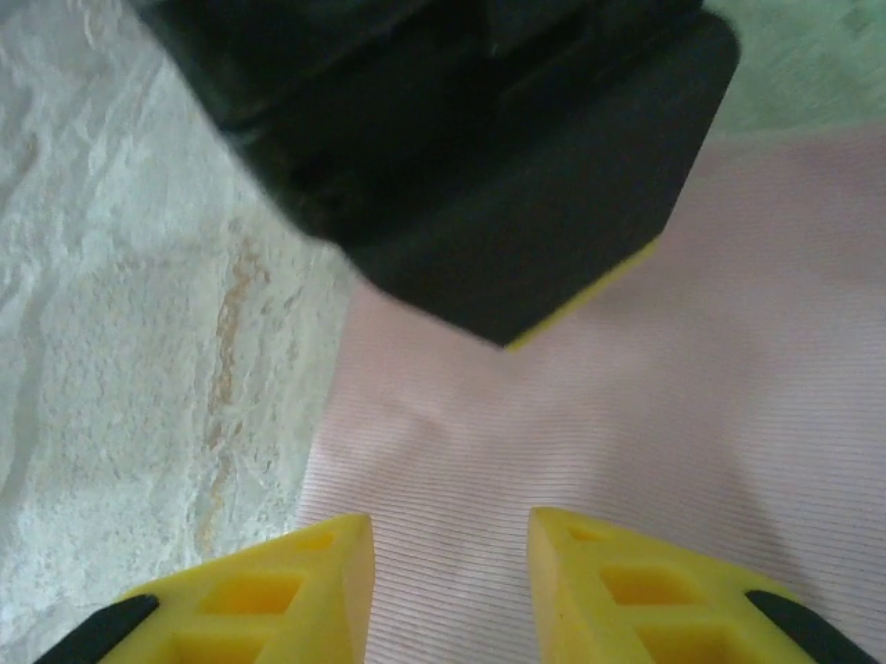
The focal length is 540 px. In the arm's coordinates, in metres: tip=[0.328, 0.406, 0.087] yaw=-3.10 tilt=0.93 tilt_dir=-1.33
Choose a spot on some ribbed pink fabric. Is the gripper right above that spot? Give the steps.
Ribbed pink fabric: at (702, 408)
Spot straight below the gripper: (512, 558)
Error right in the picture ~ 0.057 m
Error up in the picture ~ 0.037 m
Picture right, in the arm's axes = (cos(yaw), sin(yaw)) = (cos(-3.10), sin(-3.10)) = (-0.999, -0.042)
Picture up, in the arm's axes = (-sin(yaw), cos(yaw)) = (0.042, -0.999)
Move = error right * picture right + error up * picture up = 0.057 * (-0.999, -0.042) + 0.037 * (0.042, -0.999) = (-0.055, -0.039) m
Target = tip + move = (0.328, 0.406) + (-0.055, -0.039) = (0.273, 0.367) m
Length of the move = sqrt((-0.055)**2 + (-0.039)**2) = 0.067 m
Lined up (within 0.02 m)? 0.067 >= 0.02, so no
